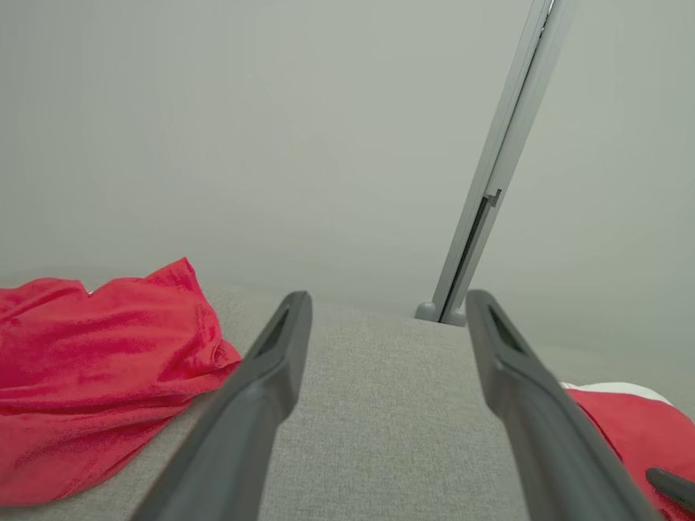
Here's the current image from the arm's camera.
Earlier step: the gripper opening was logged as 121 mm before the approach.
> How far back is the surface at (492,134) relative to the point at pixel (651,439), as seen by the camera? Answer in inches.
around 16.0 inches
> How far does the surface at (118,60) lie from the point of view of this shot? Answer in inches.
around 25.4 inches
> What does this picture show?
A gripper's two grey fingers reach over a grey fabric surface with red cloth lying on the left and right.
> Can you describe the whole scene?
Two grey gripper fingers extend over a grey, fabric-covered surface. A crumpled red cloth lies on the left, and a red and white item sits at the lower right. Behind them is a plain pale wall or panel with a slanted metallic-looking strip running up it.
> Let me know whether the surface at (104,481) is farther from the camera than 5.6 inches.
yes
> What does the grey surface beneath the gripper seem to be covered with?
Woven fabric
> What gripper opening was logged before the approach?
121 mm
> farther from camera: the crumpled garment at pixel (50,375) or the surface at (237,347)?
the surface at (237,347)
